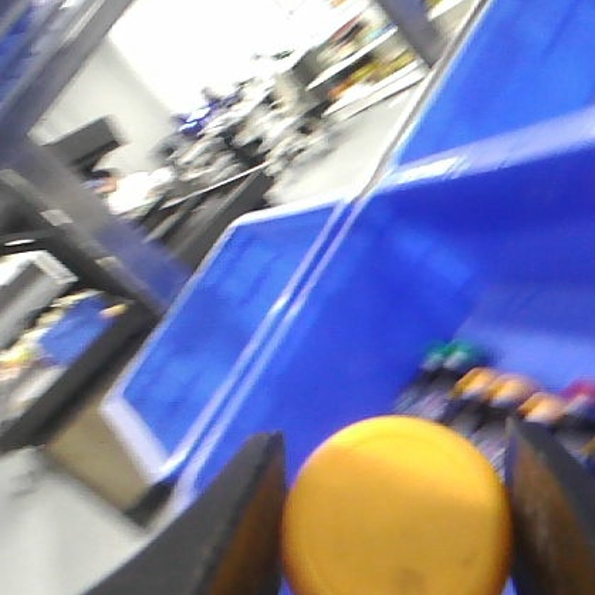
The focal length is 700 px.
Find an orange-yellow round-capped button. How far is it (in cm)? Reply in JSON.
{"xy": [396, 526], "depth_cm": 10.8}
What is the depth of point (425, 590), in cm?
10.4
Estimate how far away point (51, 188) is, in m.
0.990
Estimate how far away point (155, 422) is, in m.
1.016
